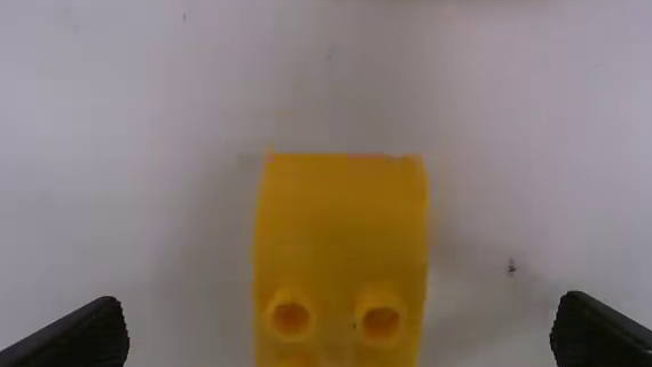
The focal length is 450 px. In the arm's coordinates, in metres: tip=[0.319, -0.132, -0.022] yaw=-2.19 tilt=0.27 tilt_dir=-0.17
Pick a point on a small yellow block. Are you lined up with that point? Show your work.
Small yellow block: pixel (342, 234)
Going straight down, the gripper lands at: (341, 320)
Offset right in the picture ≈ 0.001 m
Offset up in the picture ≈ 0.024 m
Picture right, in the arm's axes = (cos(yaw), sin(yaw)) = (cos(-2.19), sin(-2.19)) = (-0.580, -0.814)
Picture up, in the arm's axes = (-sin(yaw), cos(yaw)) = (0.814, -0.580)
Move = offset right * picture right + offset up * picture up = 0.001 * (-0.580, -0.814) + 0.024 * (0.814, -0.580) = (0.019, -0.015) m
Goal = tip + move = (0.319, -0.132) + (0.019, -0.015) = (0.338, -0.147) m
Distance to move = sqrt(0.019^2 + (-0.015)^2) = 0.024 m
Lined up (within 0.02 m)? 0.024 >= 0.02, so no
